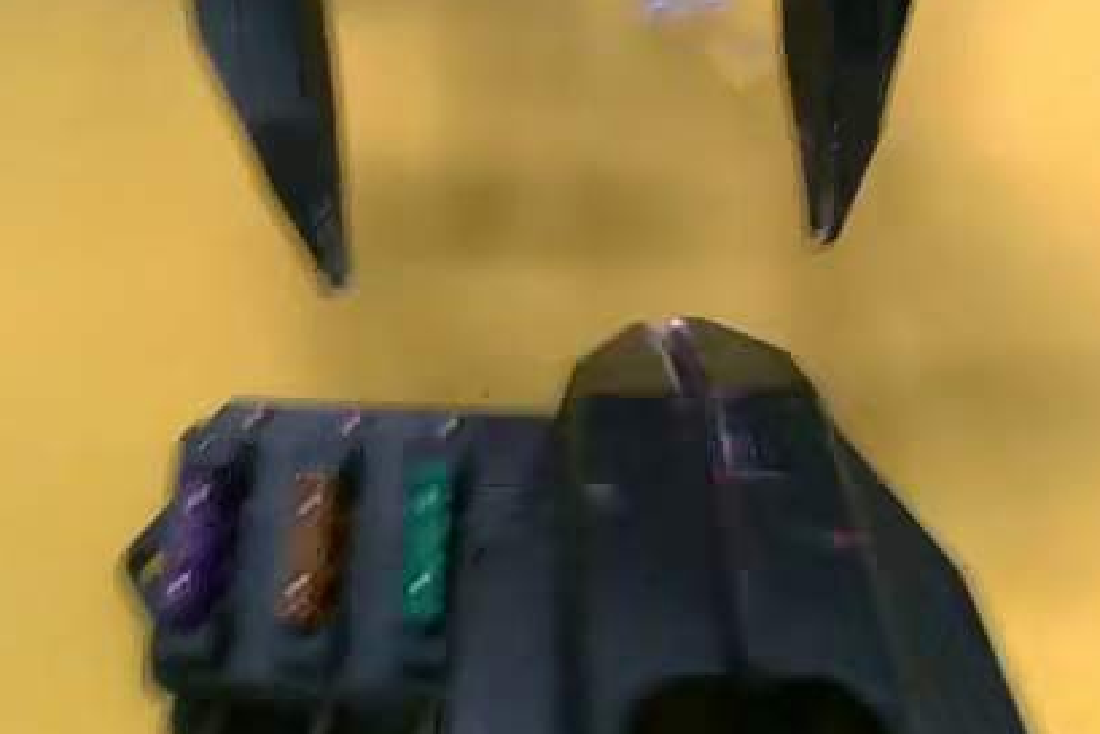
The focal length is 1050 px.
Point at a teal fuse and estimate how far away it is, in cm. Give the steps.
Pixel: (428, 482)
Edges: (421, 627), (431, 461)
Size in pixels = sqrt((431 - 421)**2 + (627 - 461)**2) = 166 px
Actual size ~ 2.2 cm
Depth = focal length * actual size / size in pixels = 1050 * 2.2 / 166 = 13.9 cm
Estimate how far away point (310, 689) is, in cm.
14.0
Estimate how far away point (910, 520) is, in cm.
7.0
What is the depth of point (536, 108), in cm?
20.0
